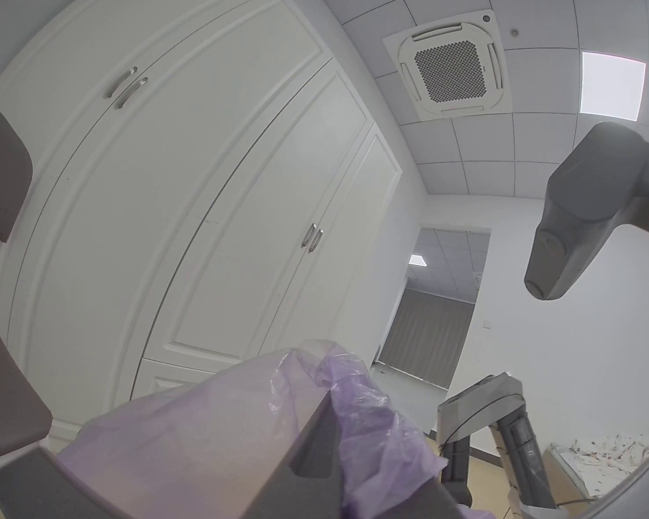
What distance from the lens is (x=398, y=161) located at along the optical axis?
2334mm

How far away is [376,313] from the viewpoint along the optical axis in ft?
8.195

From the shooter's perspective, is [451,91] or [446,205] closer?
[451,91]

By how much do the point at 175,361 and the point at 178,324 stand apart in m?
0.122

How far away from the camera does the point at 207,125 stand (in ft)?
1.930

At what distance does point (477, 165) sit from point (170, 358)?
9.715 feet

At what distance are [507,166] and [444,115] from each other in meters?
0.893

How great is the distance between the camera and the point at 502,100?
1.291 meters

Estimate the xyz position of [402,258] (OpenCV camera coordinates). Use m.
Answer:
(0.968, -0.023, 2.738)

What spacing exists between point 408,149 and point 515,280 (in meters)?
1.900

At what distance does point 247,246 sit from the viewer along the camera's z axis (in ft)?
2.456

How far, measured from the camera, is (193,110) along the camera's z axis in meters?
0.550

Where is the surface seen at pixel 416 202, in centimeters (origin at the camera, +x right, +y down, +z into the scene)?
(119.1, -76.4, 280.2)

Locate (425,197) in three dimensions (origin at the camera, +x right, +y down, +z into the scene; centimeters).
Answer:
(140.3, -89.4, 297.7)

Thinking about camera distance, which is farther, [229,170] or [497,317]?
[497,317]

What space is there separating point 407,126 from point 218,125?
87.68 inches

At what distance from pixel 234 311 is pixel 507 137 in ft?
8.365

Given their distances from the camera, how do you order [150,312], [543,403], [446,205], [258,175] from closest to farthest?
[150,312] < [258,175] < [543,403] < [446,205]

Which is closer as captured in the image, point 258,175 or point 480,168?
point 258,175

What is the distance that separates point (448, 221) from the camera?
2651mm

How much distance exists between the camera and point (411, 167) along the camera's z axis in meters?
2.580

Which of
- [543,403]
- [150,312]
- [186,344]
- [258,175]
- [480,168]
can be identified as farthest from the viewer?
[480,168]

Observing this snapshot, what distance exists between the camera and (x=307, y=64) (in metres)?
0.767
